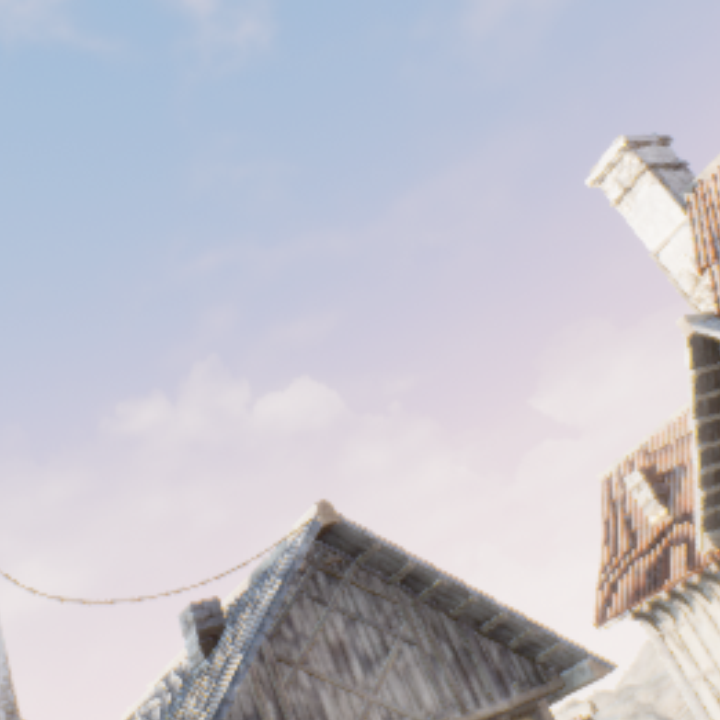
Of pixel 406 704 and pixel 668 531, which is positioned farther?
pixel 668 531

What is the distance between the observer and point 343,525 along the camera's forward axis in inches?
513

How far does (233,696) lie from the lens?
10882mm

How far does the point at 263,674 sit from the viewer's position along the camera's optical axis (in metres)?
11.9

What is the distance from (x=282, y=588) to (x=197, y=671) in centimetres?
296

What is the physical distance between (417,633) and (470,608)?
862 millimetres

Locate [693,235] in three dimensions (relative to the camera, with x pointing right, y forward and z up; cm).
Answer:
(633, 1799, 259)

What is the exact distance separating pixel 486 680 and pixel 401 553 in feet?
6.77

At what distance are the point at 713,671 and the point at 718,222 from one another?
28.6 feet

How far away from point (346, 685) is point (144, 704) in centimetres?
691

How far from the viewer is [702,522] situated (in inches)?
657

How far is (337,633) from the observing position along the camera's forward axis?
12783mm

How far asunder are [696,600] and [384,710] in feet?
30.2

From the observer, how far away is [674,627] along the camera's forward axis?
1998 centimetres

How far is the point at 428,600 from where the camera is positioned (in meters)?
13.8

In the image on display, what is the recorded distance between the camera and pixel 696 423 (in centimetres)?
1639

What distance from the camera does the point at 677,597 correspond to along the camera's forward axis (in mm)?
19561

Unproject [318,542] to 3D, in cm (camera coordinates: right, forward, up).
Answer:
(-72, 1336, -248)

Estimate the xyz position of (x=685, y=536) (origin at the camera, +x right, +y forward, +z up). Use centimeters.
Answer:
(623, 1940, -323)

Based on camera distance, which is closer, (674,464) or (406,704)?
(406,704)
